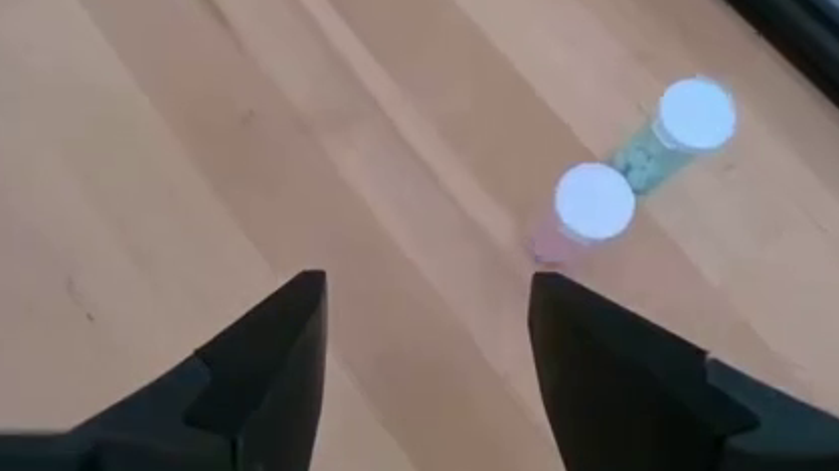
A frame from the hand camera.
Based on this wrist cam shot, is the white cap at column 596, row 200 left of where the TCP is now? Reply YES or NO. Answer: NO
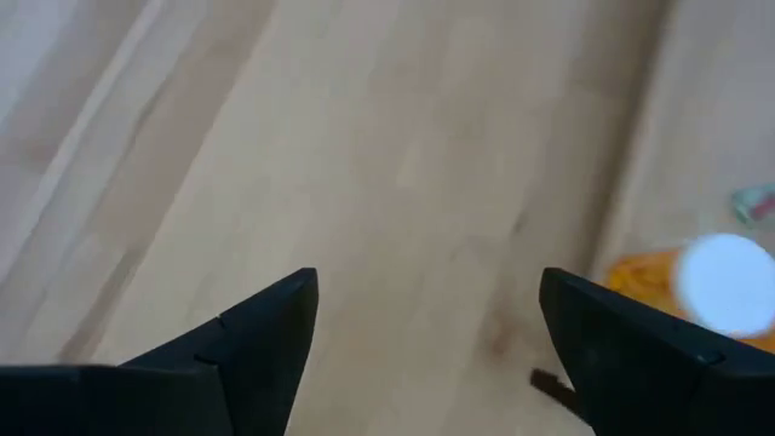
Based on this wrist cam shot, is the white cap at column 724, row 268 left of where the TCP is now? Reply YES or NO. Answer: NO
